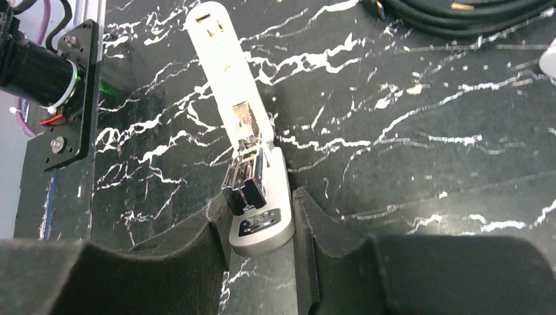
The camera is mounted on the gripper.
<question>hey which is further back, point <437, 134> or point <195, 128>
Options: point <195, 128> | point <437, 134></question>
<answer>point <195, 128></answer>
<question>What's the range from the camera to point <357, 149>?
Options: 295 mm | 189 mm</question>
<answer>189 mm</answer>
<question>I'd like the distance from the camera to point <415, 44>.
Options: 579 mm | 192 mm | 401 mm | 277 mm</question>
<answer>192 mm</answer>
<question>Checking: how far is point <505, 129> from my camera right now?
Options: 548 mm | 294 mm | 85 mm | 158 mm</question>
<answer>158 mm</answer>
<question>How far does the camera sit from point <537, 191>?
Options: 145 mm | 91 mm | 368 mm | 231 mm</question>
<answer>145 mm</answer>
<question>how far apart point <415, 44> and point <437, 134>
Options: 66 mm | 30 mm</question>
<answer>66 mm</answer>
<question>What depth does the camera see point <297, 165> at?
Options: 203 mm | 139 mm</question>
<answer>203 mm</answer>
